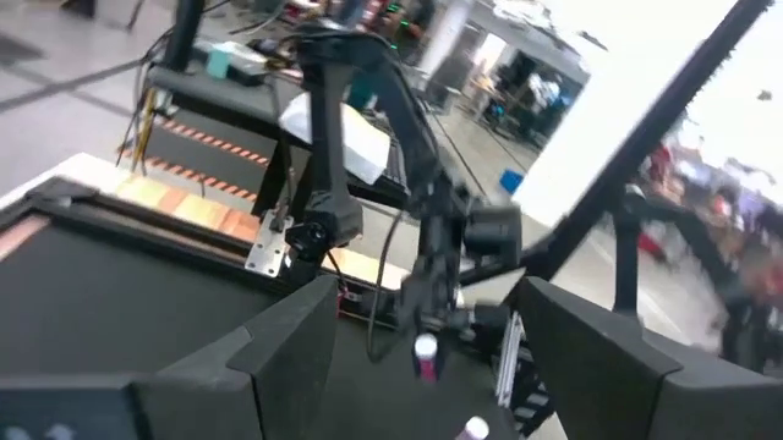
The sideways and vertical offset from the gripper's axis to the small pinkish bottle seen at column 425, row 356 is 2.5 centimeters to the right and 25.4 centimeters down.
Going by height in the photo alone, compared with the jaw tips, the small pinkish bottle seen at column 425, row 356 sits lower.
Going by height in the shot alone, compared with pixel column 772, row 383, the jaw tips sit higher.
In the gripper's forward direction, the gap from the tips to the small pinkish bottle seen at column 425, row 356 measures 29.2 centimeters.
